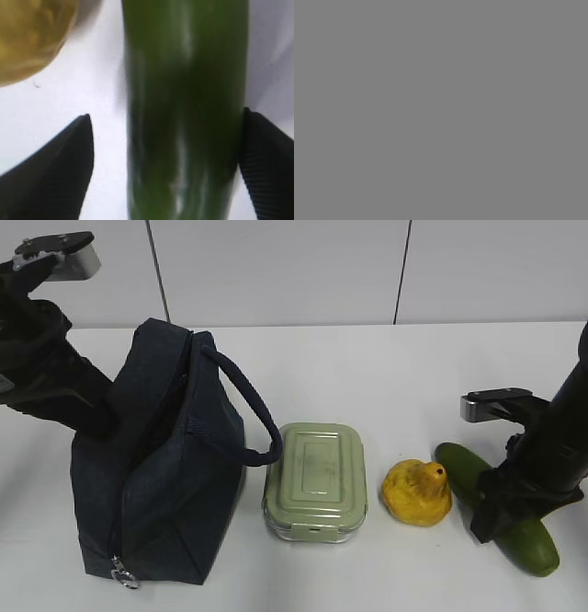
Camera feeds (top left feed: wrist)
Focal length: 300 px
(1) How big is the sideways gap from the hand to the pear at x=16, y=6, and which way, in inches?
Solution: It comes to 2 inches left.
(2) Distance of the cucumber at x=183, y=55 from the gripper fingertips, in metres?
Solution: My estimate: 0.05 metres.
